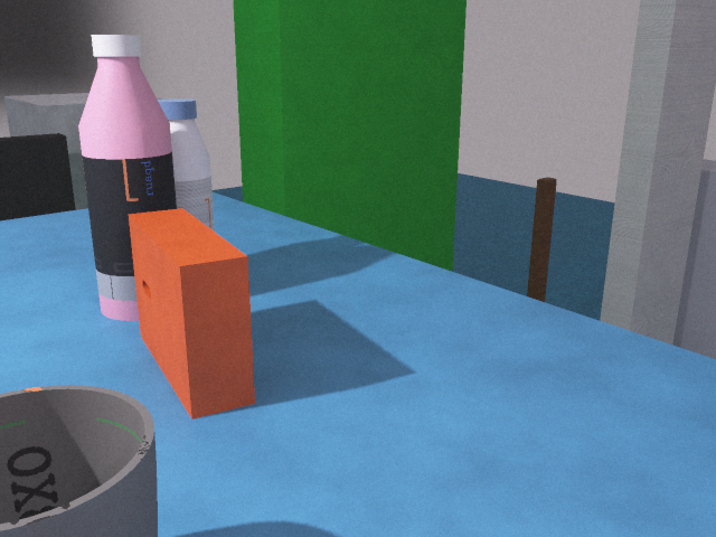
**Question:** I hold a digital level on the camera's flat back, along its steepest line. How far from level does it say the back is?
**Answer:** 72 deg

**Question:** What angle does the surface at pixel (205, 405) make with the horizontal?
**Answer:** 90 deg

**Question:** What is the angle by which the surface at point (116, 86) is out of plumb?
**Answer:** 24 deg

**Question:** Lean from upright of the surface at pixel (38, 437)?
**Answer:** 3 deg

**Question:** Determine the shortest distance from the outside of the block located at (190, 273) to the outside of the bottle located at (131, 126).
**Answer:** 27 millimetres

